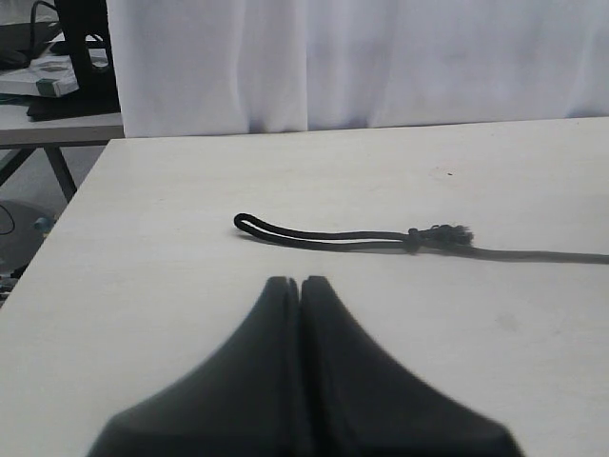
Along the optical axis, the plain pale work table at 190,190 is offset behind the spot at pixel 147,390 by 228 mm.
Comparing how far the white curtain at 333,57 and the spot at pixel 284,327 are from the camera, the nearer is the spot at pixel 284,327.
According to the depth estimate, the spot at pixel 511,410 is 300 mm from the camera.
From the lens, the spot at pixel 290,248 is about 446 mm away.
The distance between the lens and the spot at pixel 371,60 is 643 mm.
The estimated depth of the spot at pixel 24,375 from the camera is 331 mm.
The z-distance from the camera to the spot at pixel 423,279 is 407 mm.
